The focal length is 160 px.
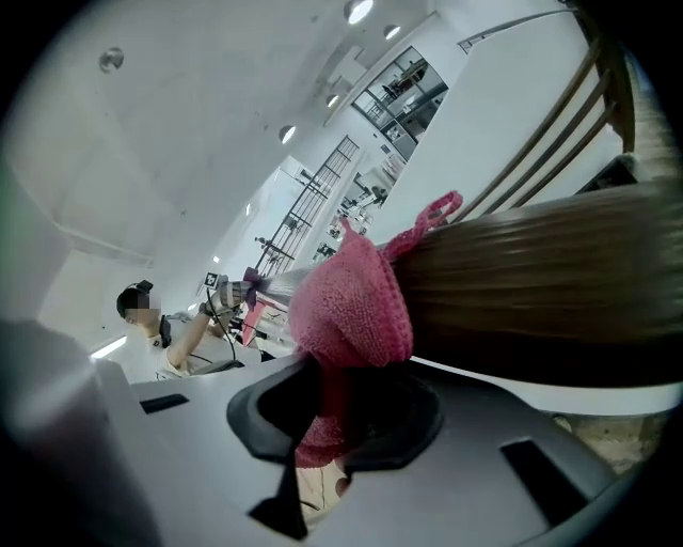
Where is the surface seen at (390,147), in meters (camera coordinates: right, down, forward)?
(2.517, -5.840, 6.434)

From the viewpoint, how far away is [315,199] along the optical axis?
591.9 centimetres

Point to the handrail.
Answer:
(534,287)

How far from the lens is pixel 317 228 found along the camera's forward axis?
529.5 centimetres

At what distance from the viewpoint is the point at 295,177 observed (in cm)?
617.5

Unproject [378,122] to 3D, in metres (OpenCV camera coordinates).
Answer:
(1.887, -6.793, 5.766)

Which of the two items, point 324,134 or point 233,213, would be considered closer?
point 233,213

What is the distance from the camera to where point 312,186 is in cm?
582.0

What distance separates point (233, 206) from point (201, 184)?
1132mm

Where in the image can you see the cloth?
(351,299)

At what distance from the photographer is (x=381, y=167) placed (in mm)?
7445

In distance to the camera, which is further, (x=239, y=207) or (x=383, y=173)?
(x=383, y=173)

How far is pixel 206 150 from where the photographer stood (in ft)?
8.579

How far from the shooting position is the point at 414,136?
221.08 inches

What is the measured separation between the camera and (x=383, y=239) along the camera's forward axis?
2.693 meters

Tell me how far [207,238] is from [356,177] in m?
8.488

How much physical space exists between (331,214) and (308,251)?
1.669 m

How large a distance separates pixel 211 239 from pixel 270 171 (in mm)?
2891

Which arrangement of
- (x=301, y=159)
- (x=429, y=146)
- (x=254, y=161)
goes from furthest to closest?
1. (x=301, y=159)
2. (x=254, y=161)
3. (x=429, y=146)
